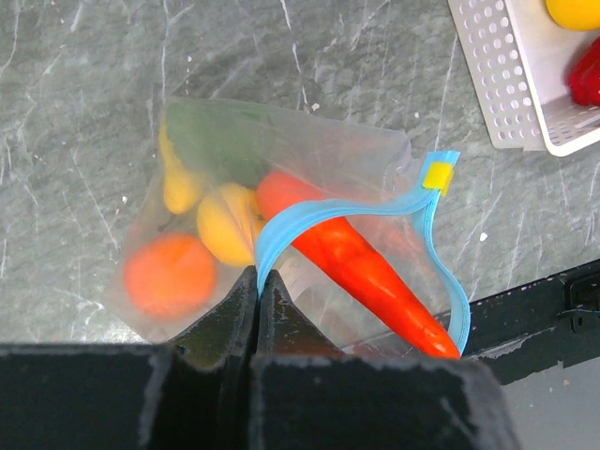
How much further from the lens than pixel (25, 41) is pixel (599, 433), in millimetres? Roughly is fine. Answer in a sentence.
It's 217 mm farther away.
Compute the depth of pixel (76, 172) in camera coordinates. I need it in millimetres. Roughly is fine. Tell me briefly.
Roughly 359 mm from the viewpoint.
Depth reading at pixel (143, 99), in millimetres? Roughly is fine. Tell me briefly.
Somewhere near 366 mm.
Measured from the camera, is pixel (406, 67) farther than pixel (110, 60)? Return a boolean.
true
